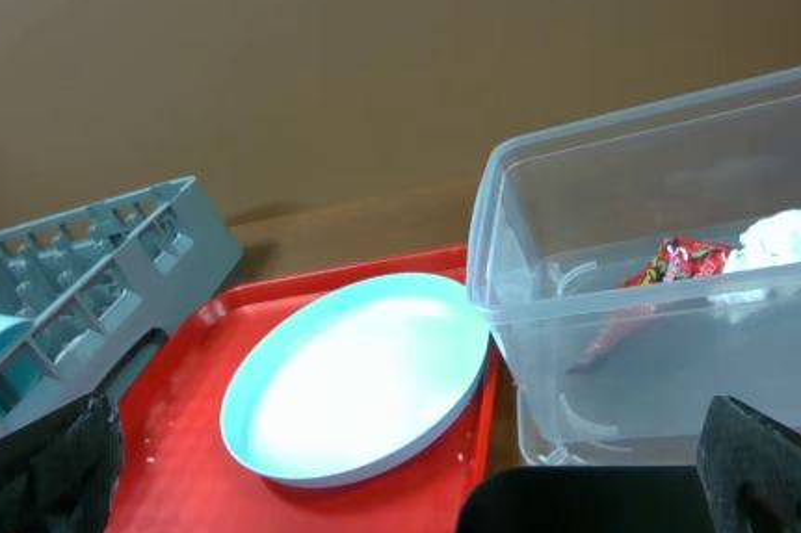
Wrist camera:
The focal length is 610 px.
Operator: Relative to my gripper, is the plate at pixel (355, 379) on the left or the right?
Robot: Left.
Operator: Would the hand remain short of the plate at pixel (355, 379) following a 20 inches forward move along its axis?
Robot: No.
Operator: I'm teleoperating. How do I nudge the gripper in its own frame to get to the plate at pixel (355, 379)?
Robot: Left by 1.5 inches / down by 8.0 inches / forward by 9.6 inches.
